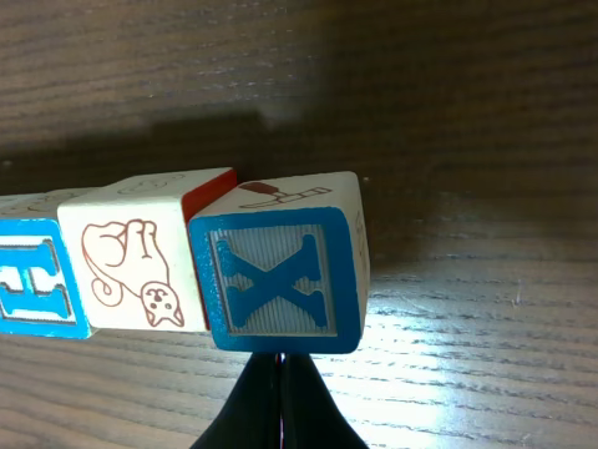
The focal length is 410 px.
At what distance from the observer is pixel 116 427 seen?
0.142 meters

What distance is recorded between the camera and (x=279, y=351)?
0.256ft

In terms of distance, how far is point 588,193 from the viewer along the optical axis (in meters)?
0.087

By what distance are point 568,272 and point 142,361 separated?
121 mm

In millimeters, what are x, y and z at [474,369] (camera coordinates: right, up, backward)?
(44, -37, -105)

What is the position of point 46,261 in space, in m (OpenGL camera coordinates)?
(-0.055, -0.008, -0.084)

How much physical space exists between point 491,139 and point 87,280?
90mm

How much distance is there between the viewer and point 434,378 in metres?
0.109

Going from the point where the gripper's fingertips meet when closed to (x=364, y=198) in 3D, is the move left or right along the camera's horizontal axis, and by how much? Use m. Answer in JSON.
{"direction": "right", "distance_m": 0.022}

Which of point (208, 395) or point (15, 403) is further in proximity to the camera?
point (15, 403)

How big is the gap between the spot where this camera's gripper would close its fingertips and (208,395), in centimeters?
4.5

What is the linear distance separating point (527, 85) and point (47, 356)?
0.537 feet

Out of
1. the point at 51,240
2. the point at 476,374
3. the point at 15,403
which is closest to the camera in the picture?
the point at 51,240

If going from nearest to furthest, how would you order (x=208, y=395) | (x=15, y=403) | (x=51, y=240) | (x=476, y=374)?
(x=51, y=240) → (x=476, y=374) → (x=208, y=395) → (x=15, y=403)

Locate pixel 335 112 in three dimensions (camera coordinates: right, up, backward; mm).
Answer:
(8, 25, -92)

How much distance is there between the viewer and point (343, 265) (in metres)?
0.070

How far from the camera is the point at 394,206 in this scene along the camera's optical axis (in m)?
0.096

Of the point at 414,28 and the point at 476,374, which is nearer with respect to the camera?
the point at 414,28

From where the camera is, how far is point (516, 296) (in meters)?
0.097

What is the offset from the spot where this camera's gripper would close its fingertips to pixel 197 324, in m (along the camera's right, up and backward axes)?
(-0.014, 0.014, 0.014)

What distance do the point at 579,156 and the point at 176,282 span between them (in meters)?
0.085

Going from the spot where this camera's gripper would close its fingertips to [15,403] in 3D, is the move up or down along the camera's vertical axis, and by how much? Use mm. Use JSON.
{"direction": "down", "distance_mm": 36}

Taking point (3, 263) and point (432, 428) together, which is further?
point (432, 428)

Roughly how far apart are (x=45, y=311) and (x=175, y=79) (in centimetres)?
6.2

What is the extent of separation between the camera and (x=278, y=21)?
88mm

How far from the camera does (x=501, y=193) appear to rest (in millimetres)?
91

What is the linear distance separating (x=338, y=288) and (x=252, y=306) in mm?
17
